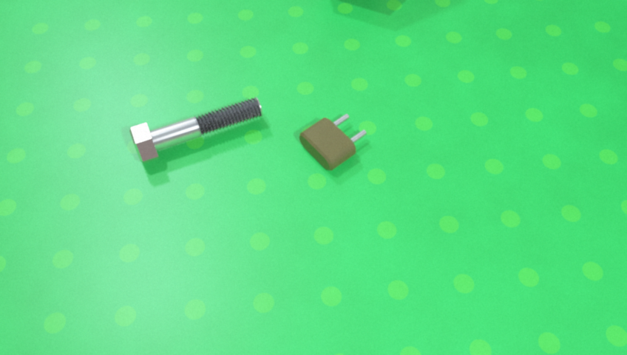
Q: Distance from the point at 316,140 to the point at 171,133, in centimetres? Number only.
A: 10
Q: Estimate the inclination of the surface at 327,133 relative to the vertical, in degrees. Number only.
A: 90
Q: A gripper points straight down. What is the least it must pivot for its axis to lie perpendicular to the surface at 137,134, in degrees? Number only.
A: 1
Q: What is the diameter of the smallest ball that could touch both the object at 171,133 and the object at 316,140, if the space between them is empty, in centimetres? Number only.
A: 3
